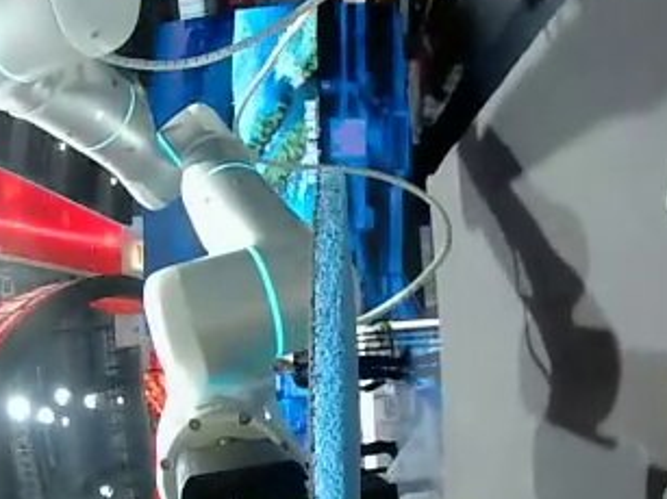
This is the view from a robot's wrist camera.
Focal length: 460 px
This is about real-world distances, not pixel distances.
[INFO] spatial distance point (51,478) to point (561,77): 571.7 centimetres
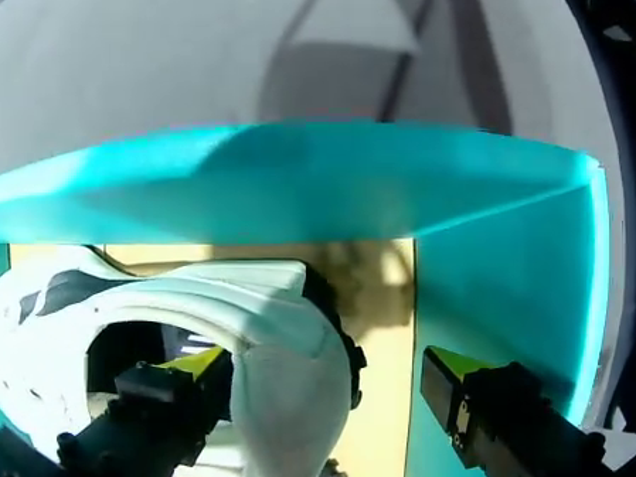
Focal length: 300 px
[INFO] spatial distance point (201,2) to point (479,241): 27.5 centimetres
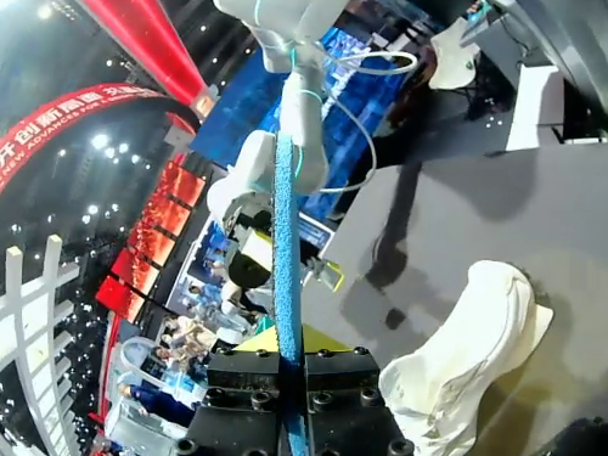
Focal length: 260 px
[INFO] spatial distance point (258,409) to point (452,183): 53.9 centimetres
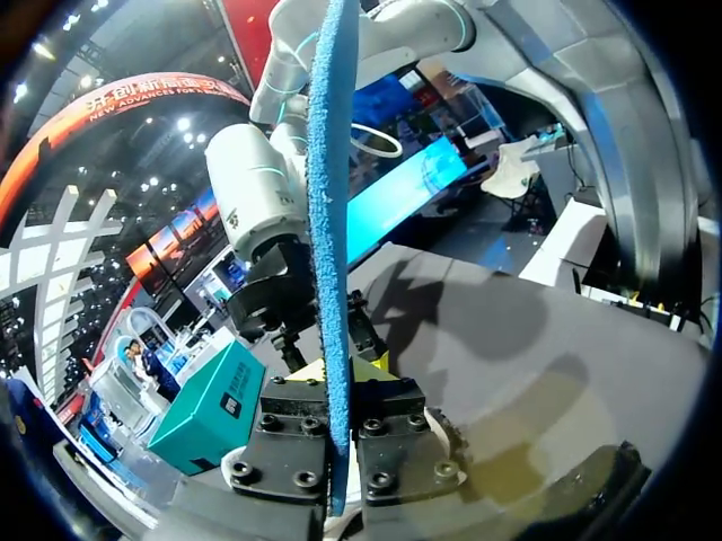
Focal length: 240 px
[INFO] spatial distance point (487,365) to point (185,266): 573.6 centimetres
